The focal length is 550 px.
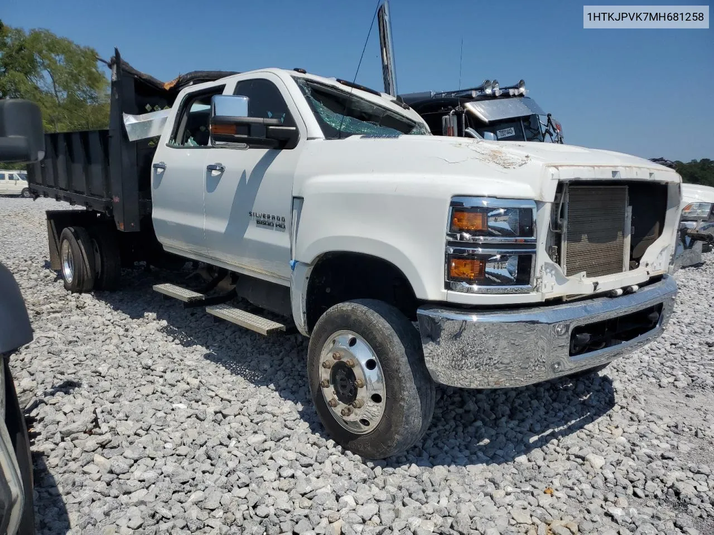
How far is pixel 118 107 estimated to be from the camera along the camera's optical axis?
17.1ft

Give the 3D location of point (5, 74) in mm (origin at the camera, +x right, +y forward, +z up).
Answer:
(-19947, 30969, 10962)

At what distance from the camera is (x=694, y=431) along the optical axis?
132 inches

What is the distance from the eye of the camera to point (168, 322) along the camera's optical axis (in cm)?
534

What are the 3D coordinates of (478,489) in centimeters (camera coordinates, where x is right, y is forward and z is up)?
(62, 276, -112)

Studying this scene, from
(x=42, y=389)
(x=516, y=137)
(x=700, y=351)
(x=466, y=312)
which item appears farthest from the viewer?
(x=516, y=137)

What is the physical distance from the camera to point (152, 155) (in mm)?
5457

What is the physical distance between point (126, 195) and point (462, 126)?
18.2 ft

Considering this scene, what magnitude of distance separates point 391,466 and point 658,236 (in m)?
2.10

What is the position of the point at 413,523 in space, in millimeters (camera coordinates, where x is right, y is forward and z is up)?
(255, 2461, -1153)

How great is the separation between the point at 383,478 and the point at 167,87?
4.41 m

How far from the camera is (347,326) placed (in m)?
2.89

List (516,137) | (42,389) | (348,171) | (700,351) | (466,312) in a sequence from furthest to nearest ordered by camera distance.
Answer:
1. (516,137)
2. (700,351)
3. (42,389)
4. (348,171)
5. (466,312)

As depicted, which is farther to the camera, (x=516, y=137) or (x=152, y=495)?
(x=516, y=137)

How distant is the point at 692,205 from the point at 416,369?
7.01m

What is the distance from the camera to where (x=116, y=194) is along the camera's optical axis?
17.4 feet

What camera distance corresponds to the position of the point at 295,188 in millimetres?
3330

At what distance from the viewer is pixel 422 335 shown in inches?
101

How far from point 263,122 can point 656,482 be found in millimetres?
2954

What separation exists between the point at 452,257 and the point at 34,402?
9.26 ft

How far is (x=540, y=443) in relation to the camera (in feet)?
10.6

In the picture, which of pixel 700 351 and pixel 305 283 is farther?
pixel 700 351

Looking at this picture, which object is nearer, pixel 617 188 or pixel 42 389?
pixel 617 188
